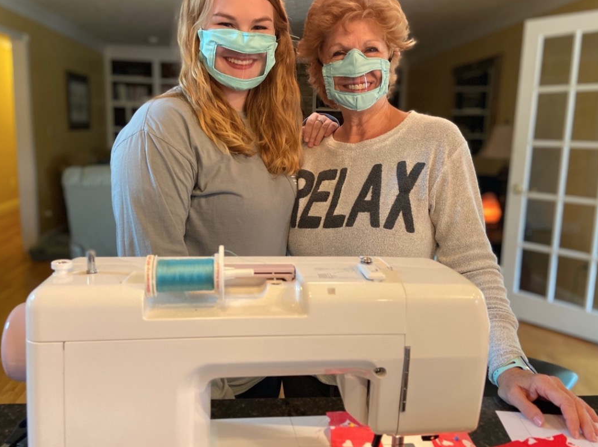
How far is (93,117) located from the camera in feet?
19.9

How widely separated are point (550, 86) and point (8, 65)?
6.58 metres

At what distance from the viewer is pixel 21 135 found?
4540 mm

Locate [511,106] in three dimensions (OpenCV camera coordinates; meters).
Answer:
(1.85, -1.01, 4.28)

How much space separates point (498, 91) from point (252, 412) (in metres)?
4.31

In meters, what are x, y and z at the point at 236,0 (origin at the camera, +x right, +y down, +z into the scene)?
(-0.11, -0.40, 0.88)

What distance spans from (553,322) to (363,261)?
2928 mm

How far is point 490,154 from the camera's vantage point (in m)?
3.95

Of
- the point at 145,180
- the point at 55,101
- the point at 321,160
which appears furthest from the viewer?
the point at 55,101

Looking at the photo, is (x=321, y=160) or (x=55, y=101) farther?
(x=55, y=101)

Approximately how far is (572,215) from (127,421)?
3.17 meters

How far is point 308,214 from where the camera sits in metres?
1.01

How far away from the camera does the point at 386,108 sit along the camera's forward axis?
106cm

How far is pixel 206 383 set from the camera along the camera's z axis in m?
0.65

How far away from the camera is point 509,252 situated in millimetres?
3291

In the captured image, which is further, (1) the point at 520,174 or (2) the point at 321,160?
(1) the point at 520,174

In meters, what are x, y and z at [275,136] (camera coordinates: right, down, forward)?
(-0.05, -0.17, 0.97)

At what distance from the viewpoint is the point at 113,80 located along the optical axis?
6.56 m

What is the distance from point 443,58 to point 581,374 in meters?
3.70

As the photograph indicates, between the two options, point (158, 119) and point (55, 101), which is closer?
point (158, 119)

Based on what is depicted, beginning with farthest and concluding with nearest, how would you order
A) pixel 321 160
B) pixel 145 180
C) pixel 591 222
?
pixel 591 222, pixel 321 160, pixel 145 180

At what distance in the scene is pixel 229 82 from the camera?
0.93 metres

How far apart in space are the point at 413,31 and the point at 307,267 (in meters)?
4.25
